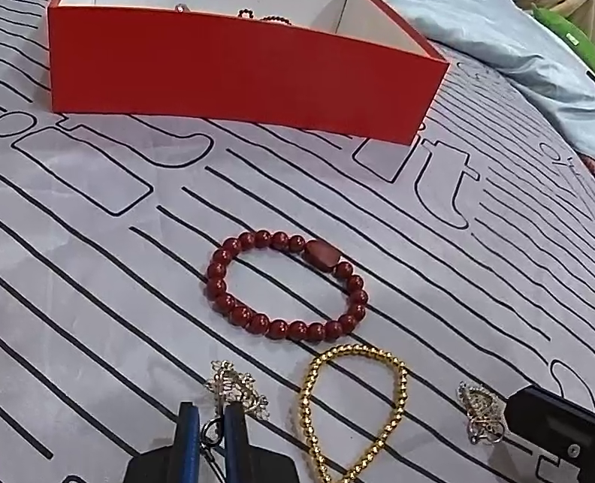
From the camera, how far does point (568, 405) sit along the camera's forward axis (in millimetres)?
149

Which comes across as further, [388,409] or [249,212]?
[249,212]

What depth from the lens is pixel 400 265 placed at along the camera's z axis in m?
0.222

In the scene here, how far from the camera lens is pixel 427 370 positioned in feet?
0.609

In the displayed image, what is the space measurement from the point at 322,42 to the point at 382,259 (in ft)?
0.385

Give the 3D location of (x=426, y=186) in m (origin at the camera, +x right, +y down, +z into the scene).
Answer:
(0.080, -0.034, 0.276)

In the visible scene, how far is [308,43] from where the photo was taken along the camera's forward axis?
0.757 ft

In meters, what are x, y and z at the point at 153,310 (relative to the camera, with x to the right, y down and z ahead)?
(-0.053, 0.025, 0.164)

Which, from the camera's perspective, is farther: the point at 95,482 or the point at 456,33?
the point at 456,33

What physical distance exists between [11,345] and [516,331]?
23.1 centimetres

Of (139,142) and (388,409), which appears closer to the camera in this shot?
(388,409)

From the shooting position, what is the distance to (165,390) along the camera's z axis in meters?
0.145

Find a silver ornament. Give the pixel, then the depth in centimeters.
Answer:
(481, 412), 18.0 centimeters

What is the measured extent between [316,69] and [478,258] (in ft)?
0.447

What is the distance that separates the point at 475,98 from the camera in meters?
0.417

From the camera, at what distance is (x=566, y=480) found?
0.549 ft

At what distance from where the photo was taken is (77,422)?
127 millimetres

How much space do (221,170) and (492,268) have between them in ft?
0.518
